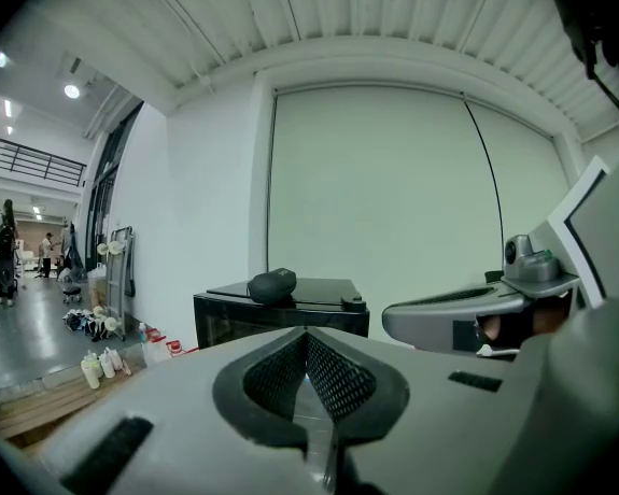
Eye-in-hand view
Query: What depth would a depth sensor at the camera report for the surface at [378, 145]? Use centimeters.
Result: 95.3 centimeters
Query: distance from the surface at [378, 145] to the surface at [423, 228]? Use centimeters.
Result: 62.4 centimeters
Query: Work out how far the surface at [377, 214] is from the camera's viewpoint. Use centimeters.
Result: 95.7 centimeters
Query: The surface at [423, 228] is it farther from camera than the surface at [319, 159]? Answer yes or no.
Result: no
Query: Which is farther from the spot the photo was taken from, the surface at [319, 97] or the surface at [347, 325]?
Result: the surface at [319, 97]
